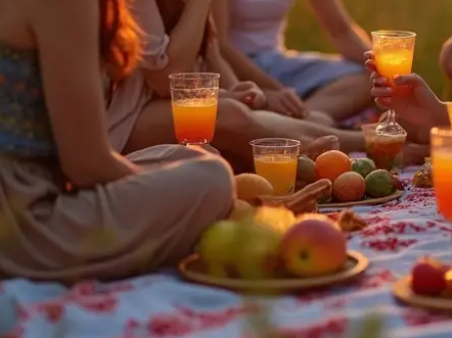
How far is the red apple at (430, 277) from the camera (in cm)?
361.9
